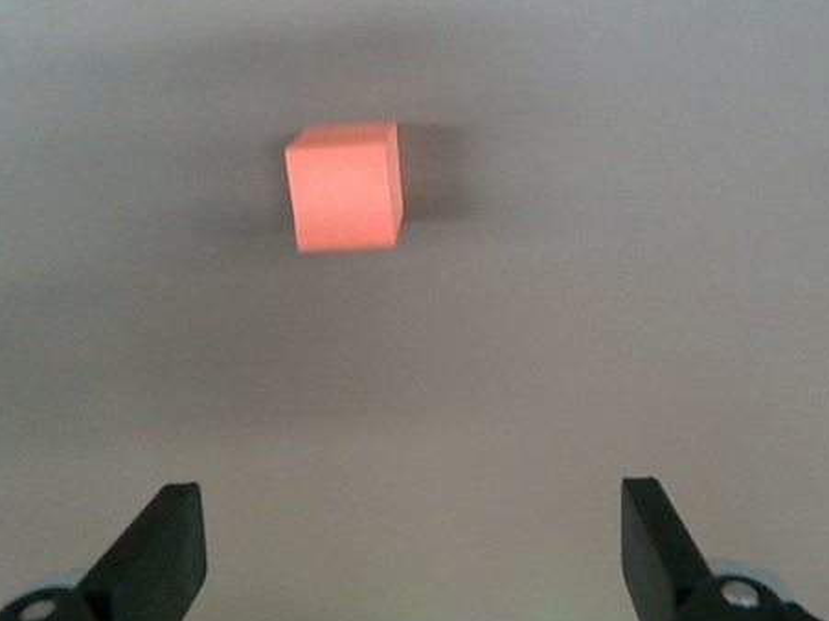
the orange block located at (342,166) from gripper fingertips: 27 centimetres
